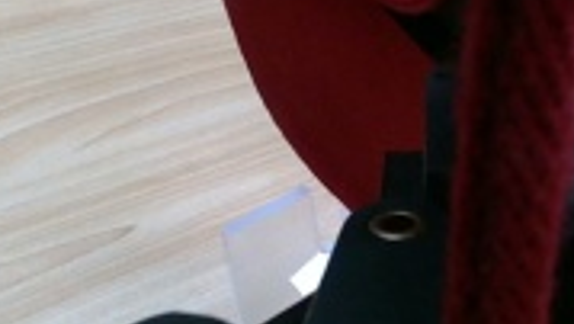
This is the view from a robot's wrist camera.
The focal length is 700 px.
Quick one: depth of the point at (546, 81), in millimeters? ~48 millimeters.
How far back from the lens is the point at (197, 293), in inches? ~14.7 inches.
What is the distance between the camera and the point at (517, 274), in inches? ~2.1 inches.
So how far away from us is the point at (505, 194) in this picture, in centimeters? ~5.2 centimeters.
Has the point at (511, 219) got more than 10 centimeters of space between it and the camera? Nope.
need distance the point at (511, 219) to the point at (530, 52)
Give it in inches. ~0.5 inches.
